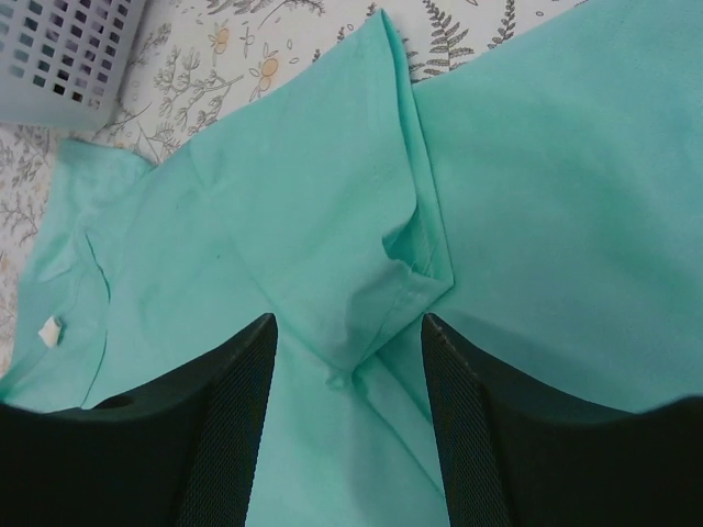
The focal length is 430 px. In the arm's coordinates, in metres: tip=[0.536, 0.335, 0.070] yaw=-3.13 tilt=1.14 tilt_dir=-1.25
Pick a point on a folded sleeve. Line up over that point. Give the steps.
Folded sleeve: at (374, 275)
Spot straight below the gripper: (407, 328)
Gap right in the image ≈ -0.017 m
Gap up in the image ≈ 0.024 m
Image right, in the arm's axes = (cos(yaw), sin(yaw)) = (cos(-3.13), sin(-3.13)) = (-1.000, -0.012)
Image up, in the arm's axes = (-sin(yaw), cos(yaw)) = (0.012, -1.000)
Move = gap right × image right + gap up × image up = -0.017 × (-1.000, -0.012) + 0.024 × (0.012, -1.000) = (0.017, -0.024) m
Goal = tip + move = (0.536, 0.335) + (0.017, -0.024) = (0.553, 0.311) m
Length of the move = √(0.017² + (-0.024)²) = 0.029 m
Lined up before moving (within 0.02 m)? 0.029 ≥ 0.02, so no
